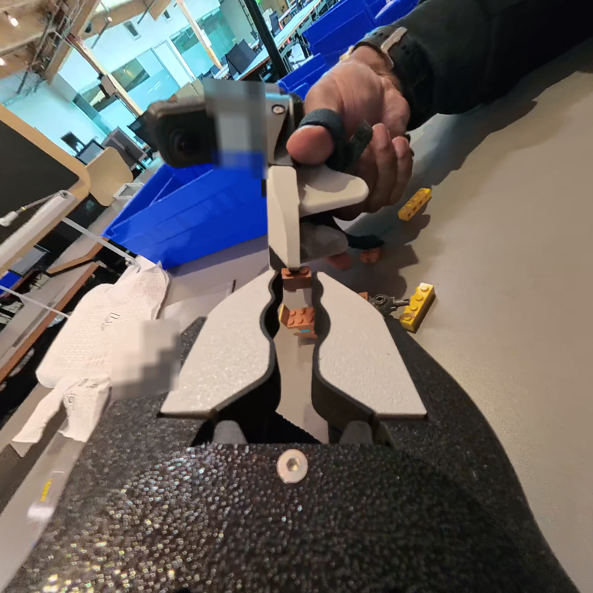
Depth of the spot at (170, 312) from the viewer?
13.6 inches.

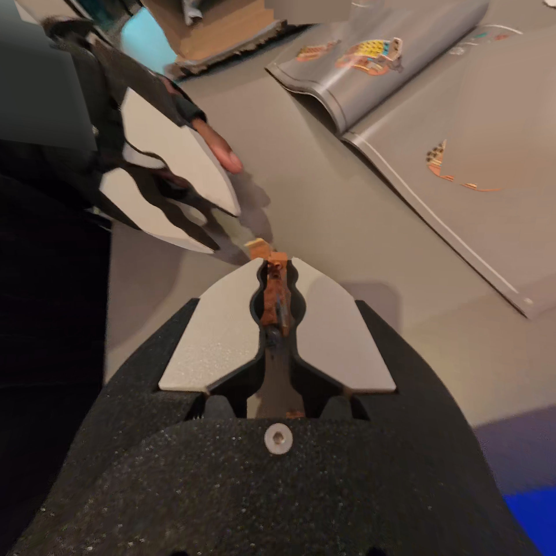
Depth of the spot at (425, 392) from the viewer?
2.5 inches.

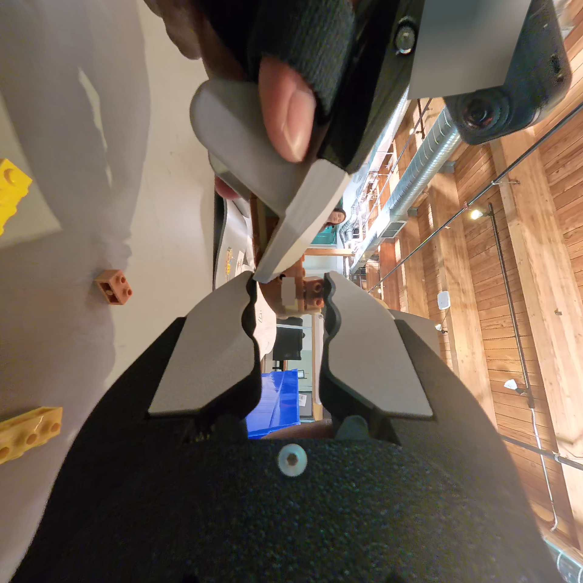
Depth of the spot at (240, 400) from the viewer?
2.7 inches.

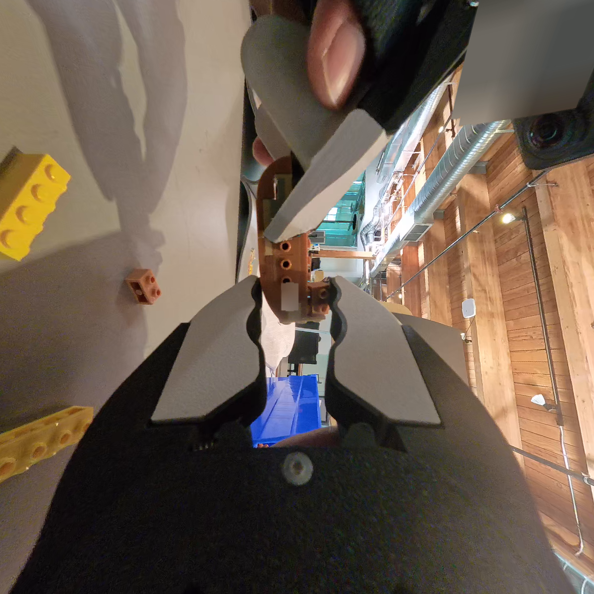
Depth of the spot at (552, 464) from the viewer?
78.5 inches.

